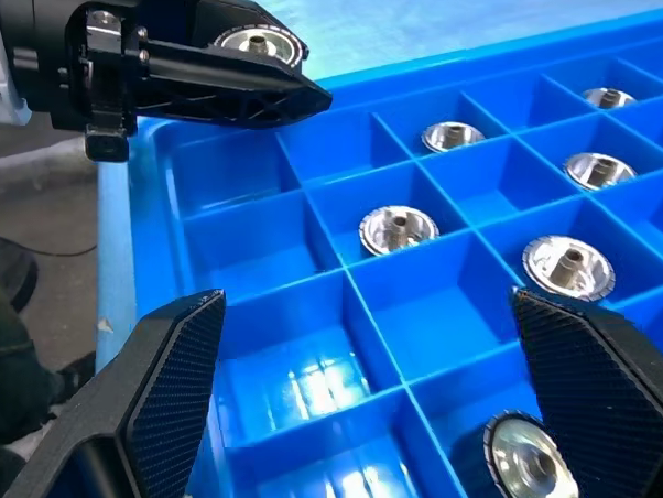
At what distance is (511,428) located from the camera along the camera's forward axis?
129mm

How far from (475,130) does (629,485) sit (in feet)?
0.66

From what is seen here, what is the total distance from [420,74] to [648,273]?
0.14m

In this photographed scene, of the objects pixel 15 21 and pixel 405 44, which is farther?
pixel 405 44

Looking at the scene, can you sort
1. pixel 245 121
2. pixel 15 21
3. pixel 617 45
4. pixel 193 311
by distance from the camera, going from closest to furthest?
pixel 193 311 → pixel 15 21 → pixel 245 121 → pixel 617 45

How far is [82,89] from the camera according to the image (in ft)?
0.46

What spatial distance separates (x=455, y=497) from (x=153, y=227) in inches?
5.21

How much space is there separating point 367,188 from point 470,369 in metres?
0.10

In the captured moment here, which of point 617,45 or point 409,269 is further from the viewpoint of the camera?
point 617,45

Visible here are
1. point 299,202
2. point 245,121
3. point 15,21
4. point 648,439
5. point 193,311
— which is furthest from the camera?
point 299,202

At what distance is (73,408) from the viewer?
0.06 m

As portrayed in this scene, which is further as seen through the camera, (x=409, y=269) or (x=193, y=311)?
(x=409, y=269)

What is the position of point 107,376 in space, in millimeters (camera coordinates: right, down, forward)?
(-34, 19, 64)

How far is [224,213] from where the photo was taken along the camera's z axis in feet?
0.60

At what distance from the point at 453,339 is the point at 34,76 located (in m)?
0.17

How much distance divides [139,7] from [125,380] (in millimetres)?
124

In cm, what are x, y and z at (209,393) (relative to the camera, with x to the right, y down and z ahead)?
(-2.5, 3.0, 8.8)

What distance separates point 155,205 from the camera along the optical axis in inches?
6.65

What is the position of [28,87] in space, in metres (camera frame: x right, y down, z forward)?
(-0.095, -0.051, 0.133)

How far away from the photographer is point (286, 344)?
17.9cm

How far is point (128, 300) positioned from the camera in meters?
0.20

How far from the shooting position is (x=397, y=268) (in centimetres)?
17.3

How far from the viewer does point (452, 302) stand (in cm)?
19.2
